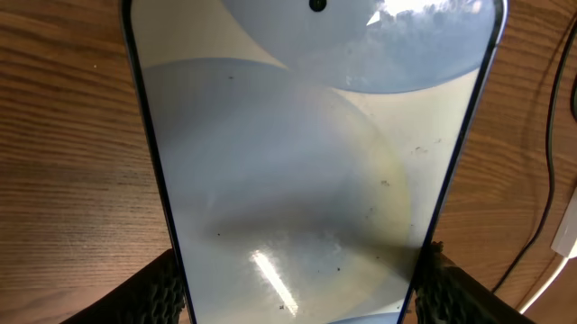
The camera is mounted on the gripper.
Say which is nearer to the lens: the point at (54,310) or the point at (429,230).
The point at (429,230).
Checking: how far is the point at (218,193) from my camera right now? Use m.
Around 0.075 metres.
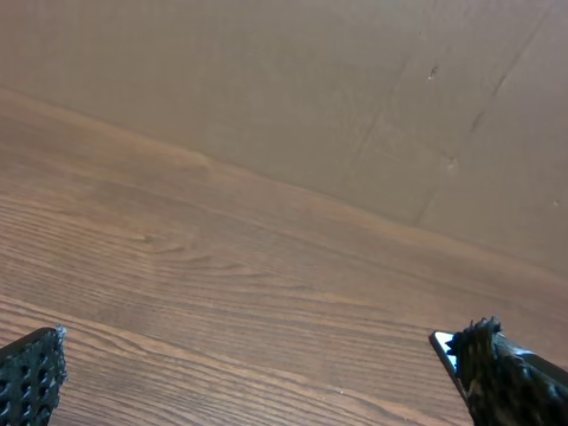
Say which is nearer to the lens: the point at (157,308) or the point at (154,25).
The point at (157,308).
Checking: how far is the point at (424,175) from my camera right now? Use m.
Around 0.645 metres.
